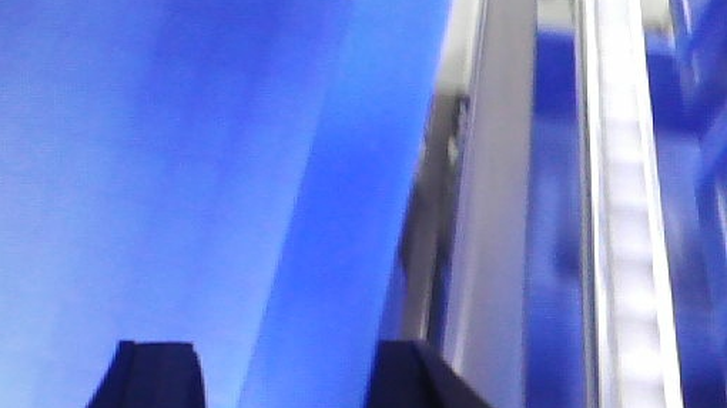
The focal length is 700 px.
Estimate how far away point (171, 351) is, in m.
0.105
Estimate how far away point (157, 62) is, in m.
0.280
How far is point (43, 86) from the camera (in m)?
0.279
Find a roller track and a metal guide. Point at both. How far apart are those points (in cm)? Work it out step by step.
Roller track: at (627, 234), depth ~ 41.0 cm
Metal guide: at (496, 163), depth ~ 38.9 cm
Offset across the image ~ 9.2 cm
Depth offset = 41.0 - 38.9 = 2.1 cm
Total distance = sqrt(offset across the image**2 + depth offset**2) = sqrt(9.2**2 + 2.1**2) = 9.4 cm
